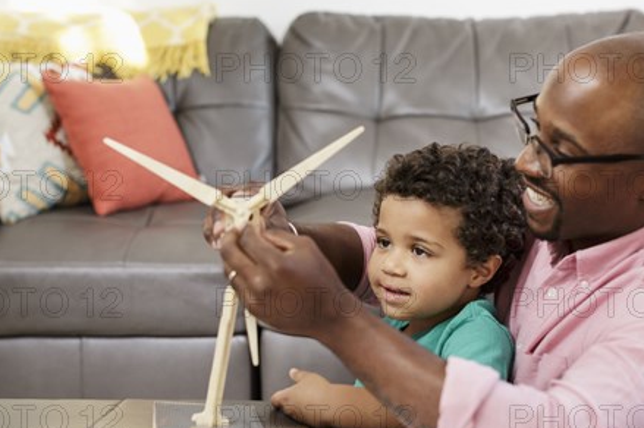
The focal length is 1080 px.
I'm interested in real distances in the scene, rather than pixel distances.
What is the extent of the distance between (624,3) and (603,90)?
236 cm

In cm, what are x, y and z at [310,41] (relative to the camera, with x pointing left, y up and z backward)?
(3, 49, -310)

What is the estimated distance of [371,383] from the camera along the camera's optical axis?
3.43 ft

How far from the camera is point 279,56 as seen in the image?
10.4 ft

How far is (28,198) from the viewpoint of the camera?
2709mm

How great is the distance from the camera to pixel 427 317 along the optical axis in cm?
149

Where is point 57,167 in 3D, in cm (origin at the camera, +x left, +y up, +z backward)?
(67, 12, -277)

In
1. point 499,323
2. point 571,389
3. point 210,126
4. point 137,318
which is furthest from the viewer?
point 210,126

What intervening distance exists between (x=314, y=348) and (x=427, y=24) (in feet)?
3.88

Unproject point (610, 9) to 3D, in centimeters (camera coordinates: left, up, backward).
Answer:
(-89, 63, -331)

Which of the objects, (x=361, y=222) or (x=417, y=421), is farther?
(x=361, y=222)

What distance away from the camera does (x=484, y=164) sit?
4.83 ft

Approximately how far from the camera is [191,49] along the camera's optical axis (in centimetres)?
309

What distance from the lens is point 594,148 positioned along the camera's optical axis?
115 centimetres

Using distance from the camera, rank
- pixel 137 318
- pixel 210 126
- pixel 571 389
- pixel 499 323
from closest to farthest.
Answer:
1. pixel 571 389
2. pixel 499 323
3. pixel 137 318
4. pixel 210 126

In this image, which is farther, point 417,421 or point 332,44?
point 332,44

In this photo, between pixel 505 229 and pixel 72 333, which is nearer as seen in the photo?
pixel 505 229

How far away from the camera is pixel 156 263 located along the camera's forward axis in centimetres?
239

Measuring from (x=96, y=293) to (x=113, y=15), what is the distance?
106 centimetres

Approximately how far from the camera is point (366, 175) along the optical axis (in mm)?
2940

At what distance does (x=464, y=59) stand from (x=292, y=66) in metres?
0.49

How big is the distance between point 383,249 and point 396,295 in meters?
0.07

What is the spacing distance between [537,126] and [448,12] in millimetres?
2196
